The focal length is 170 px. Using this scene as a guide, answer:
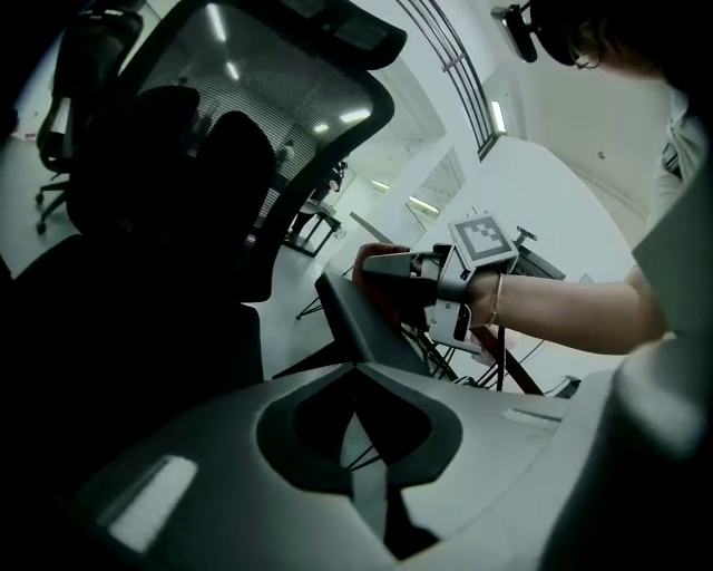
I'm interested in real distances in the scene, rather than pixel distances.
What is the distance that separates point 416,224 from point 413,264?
3.195 metres

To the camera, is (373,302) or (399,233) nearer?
(373,302)

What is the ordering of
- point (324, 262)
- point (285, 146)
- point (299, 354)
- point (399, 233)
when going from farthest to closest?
point (399, 233) > point (324, 262) > point (299, 354) > point (285, 146)

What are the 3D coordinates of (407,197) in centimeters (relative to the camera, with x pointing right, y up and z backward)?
(65.1, 108.2, -197.0)

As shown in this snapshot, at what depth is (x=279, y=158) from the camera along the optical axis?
0.231 m

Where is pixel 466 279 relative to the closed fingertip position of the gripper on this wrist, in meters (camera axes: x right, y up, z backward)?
(0.106, 0.056, -0.046)

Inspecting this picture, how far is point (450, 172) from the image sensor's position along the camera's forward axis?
2.400 meters

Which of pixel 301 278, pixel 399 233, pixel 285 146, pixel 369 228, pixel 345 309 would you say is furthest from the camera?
pixel 399 233

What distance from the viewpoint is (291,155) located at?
23.9 centimetres

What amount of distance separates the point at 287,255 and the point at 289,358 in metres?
1.132

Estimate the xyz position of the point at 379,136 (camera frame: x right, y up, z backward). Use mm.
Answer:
(513, 3257, -3040)

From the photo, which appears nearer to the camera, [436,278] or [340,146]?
[436,278]

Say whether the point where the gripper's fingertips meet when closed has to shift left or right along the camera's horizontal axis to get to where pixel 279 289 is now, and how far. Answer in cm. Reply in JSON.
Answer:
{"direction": "left", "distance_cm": 56.0}

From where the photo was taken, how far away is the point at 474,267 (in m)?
0.151

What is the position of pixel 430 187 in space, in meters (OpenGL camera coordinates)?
(1.842, 2.348, -3.654)

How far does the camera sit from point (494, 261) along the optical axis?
145 millimetres

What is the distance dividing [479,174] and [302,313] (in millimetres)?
3176

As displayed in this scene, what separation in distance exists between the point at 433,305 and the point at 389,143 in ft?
14.089

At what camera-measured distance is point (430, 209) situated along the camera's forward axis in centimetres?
427.0

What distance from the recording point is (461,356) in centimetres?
166.8

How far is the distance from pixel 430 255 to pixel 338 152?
26.0cm

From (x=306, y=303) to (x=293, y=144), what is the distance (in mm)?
1100

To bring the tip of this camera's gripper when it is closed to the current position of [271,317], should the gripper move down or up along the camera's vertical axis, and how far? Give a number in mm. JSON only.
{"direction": "down", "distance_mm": 149}

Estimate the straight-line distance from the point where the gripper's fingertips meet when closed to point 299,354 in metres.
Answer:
0.852

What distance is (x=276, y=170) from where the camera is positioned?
0.237 meters

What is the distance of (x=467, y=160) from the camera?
190.3 cm

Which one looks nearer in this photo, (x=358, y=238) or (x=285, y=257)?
(x=285, y=257)
